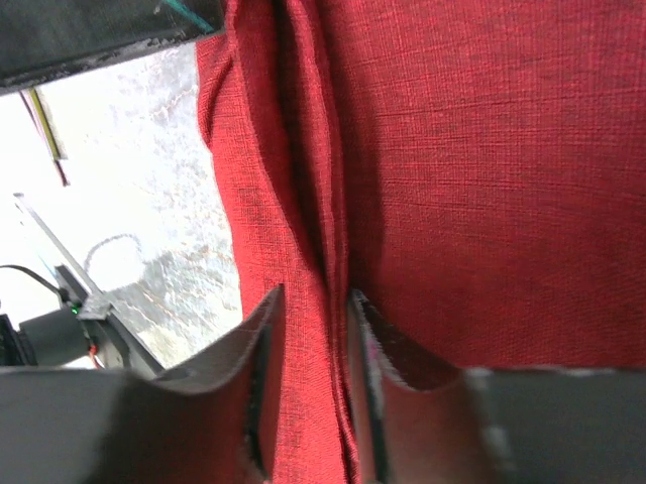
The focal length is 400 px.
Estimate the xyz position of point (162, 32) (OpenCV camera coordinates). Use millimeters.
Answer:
(-49, -65, 120)

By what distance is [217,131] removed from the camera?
160 millimetres

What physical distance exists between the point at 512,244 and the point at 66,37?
0.14 m

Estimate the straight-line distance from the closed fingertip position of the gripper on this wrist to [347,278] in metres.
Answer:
0.02

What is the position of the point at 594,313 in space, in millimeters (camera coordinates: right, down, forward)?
(65, 17, 93)

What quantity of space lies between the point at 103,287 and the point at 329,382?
34.3 cm

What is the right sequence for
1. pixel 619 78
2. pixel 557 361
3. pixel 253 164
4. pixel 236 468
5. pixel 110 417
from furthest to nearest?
pixel 253 164, pixel 557 361, pixel 619 78, pixel 236 468, pixel 110 417

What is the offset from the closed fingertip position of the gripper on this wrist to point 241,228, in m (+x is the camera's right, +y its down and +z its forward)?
(-0.031, -0.027, 0.013)

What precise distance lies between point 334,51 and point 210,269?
0.493 feet

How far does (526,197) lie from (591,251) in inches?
0.75

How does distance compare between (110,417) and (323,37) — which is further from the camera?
(323,37)

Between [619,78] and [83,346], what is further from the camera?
[83,346]

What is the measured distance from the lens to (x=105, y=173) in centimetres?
31.0

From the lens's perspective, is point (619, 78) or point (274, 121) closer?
point (619, 78)

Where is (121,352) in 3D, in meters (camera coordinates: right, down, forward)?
(-0.200, 0.110, 0.393)

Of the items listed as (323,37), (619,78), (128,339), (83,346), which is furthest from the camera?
(83,346)

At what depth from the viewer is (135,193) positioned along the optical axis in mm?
279

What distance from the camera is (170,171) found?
23.4 cm

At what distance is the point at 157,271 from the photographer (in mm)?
288

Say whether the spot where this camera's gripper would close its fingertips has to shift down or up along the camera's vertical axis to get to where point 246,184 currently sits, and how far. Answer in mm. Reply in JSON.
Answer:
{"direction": "up", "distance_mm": 44}

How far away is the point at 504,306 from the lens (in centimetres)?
10.6

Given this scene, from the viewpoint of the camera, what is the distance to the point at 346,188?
0.424 feet

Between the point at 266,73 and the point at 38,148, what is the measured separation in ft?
1.38

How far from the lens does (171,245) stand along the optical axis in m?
0.26

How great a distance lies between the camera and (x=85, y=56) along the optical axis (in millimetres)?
114

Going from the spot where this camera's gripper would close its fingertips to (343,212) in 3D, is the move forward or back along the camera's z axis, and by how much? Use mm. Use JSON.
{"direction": "back", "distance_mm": 19}
